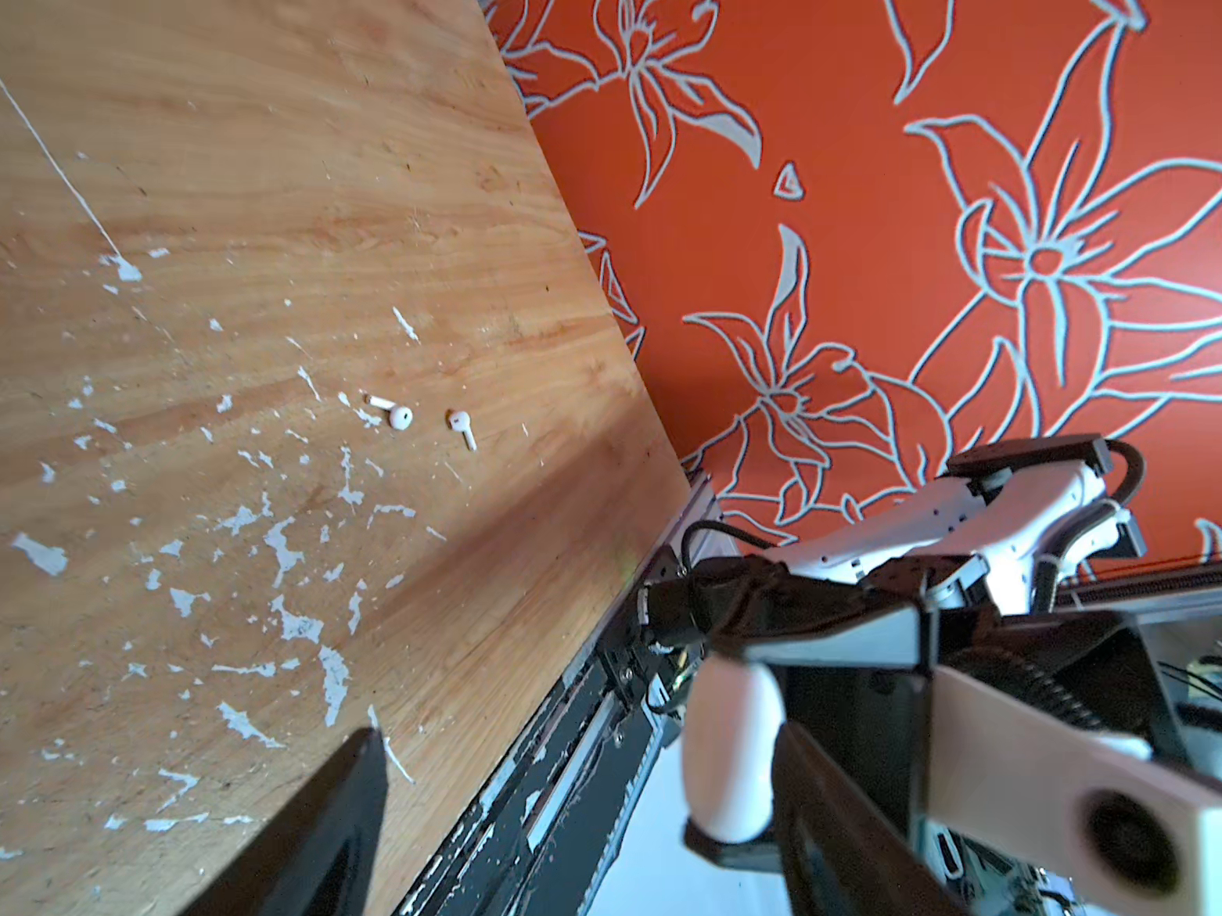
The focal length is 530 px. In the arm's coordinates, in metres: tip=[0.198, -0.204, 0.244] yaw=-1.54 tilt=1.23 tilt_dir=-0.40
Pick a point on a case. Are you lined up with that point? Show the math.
Case: pixel (732, 747)
Going straight down, the gripper lands at: (144, 789)
Offset right in the picture ≈ 0.073 m
Offset up in the picture ≈ 0.006 m
Picture right, in the arm's axes = (cos(yaw), sin(yaw)) = (cos(-1.54), sin(-1.54)) = (0.031, -1.000)
Picture up, in the arm's axes = (-sin(yaw), cos(yaw)) = (1.000, 0.031)
Move = offset right × picture right + offset up × picture up = 0.073 × (0.031, -1.000) + 0.006 × (1.000, 0.031) = (0.008, -0.073) m
New position = tip + move = (0.198, -0.204) + (0.008, -0.073) = (0.206, -0.277) m
Length of the move = √(0.008² + (-0.073)²) = 0.073 m
Lined up (within 0.02 m)? 0.073 ≥ 0.02, so no
